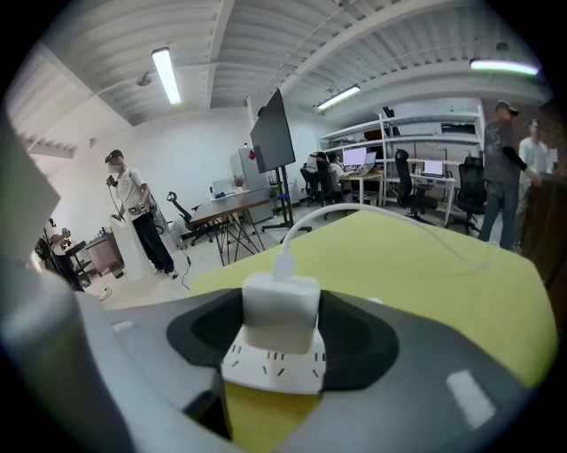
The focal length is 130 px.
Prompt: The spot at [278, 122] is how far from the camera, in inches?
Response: Around 42.6 inches.

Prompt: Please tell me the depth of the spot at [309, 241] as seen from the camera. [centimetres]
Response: It's about 33.6 centimetres away.

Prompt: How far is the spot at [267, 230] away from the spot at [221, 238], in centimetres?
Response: 92.0 centimetres

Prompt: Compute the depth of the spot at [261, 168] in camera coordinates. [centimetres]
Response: About 199.9 centimetres from the camera.

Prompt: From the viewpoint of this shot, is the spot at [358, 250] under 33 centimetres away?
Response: Yep

